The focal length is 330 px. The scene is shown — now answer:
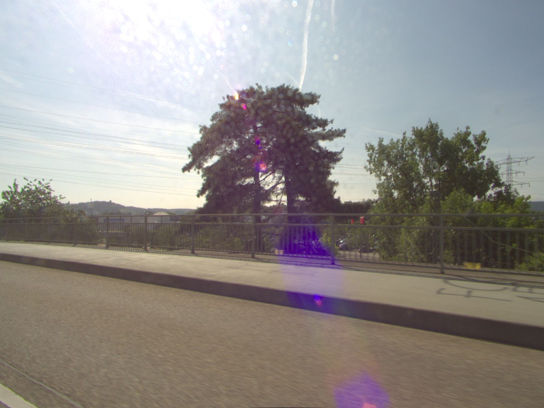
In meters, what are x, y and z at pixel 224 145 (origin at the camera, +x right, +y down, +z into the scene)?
(-2.56, -3.05, 18.34)

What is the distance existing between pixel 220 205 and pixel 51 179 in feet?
113

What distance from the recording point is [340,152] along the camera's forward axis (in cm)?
2060

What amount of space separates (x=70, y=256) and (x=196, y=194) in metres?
5.74

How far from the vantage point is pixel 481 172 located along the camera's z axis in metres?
36.0

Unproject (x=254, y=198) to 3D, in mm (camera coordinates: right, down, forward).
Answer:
(-881, -254, 16615)

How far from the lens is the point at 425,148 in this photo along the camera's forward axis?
1520 inches

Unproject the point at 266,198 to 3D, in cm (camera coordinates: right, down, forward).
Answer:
(-30, -31, 1909)

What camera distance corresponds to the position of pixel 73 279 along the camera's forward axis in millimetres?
7949

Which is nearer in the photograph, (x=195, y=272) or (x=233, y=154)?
(x=195, y=272)

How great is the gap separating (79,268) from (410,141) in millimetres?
41163

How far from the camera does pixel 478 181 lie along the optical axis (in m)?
35.3

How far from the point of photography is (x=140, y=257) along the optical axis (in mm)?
10014

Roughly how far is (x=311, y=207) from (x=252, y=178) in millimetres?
4013

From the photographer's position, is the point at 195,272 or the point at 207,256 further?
the point at 207,256

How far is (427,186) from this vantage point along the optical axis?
39519 mm

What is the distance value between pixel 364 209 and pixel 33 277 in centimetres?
1356

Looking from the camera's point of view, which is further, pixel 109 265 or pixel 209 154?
pixel 209 154

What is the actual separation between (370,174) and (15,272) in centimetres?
4458

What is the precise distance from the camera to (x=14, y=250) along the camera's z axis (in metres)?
12.3

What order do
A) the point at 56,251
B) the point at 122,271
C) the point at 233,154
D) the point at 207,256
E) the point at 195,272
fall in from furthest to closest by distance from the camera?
the point at 233,154
the point at 56,251
the point at 207,256
the point at 122,271
the point at 195,272

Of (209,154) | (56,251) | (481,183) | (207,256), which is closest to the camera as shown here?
(207,256)

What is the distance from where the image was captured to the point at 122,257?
10.1 meters
